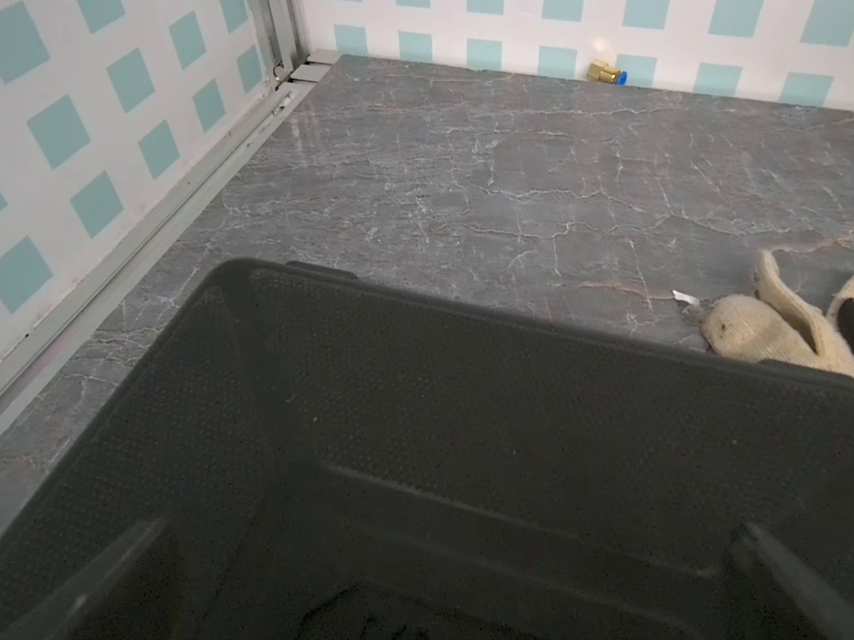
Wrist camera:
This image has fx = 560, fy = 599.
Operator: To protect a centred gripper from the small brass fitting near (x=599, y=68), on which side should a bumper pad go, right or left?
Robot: Right
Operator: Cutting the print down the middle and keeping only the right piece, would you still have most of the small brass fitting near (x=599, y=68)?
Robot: Yes
